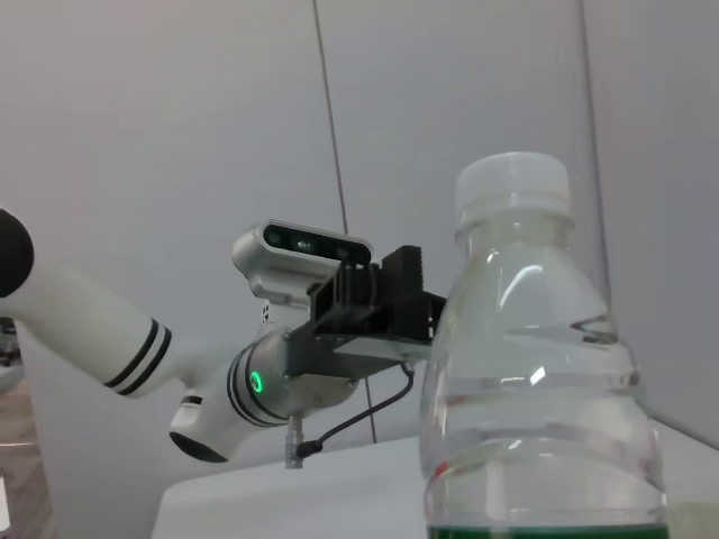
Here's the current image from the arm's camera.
**Question:** Give me the range from the camera to point (326, 519).
1: 27 in 2: 12 in 3: 3 in 4: 6 in
**Answer:** 1

**Question:** Give me the range from the camera to point (251, 510).
1: 44 in 2: 28 in
**Answer:** 2

**Question:** Give me the range from the camera to point (339, 194).
1: 33 in 2: 21 in
**Answer:** 1

**Question:** Give me the range from the camera to point (369, 121).
1: 33 in 2: 72 in 3: 156 in 4: 15 in
**Answer:** 1

